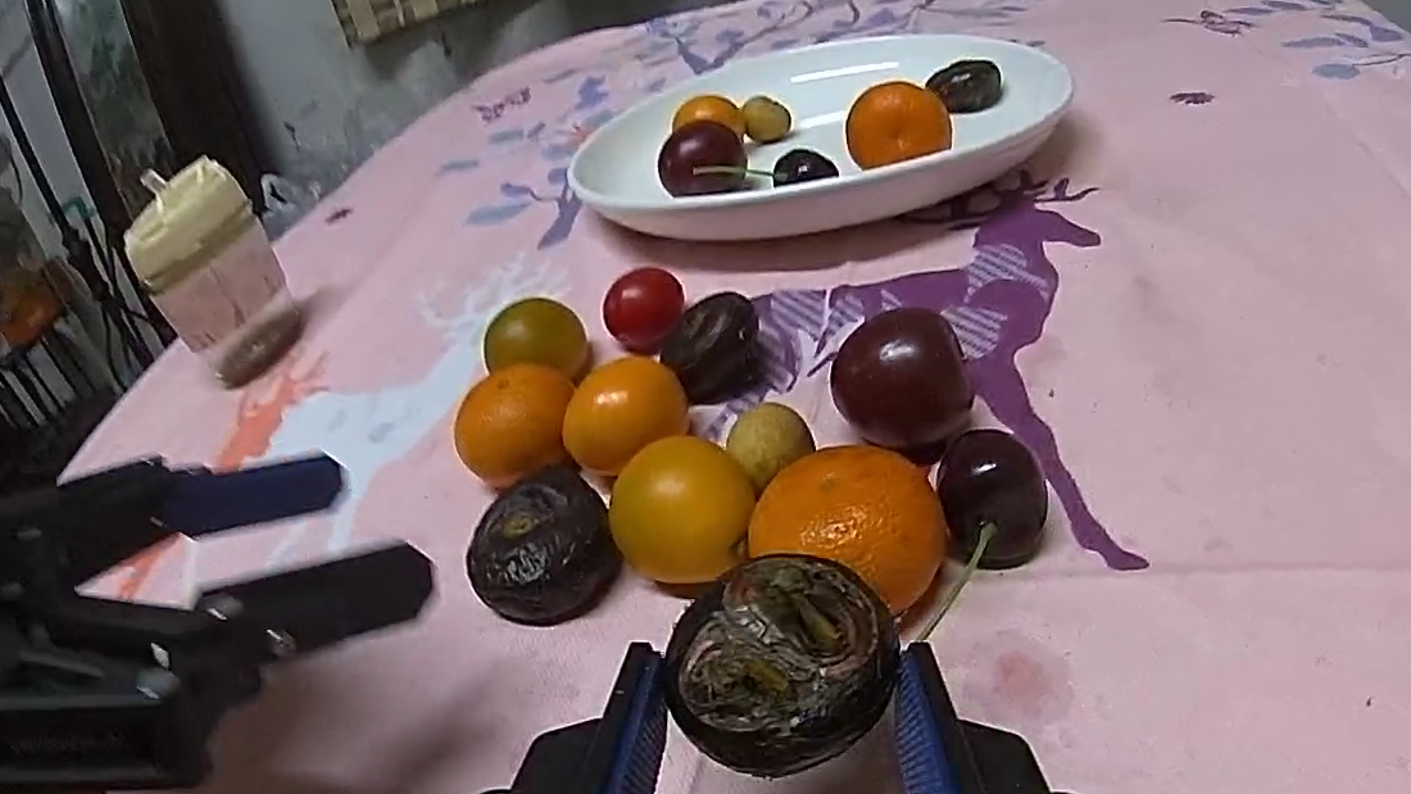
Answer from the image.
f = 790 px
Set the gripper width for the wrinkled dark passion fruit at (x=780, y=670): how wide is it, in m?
~0.03 m
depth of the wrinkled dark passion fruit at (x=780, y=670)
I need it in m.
~0.11 m
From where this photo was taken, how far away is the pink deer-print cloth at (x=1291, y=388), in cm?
~20 cm
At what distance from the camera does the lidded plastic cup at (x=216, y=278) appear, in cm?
~34 cm
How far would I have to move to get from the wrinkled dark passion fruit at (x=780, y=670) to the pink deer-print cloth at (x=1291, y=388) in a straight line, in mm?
~180 mm
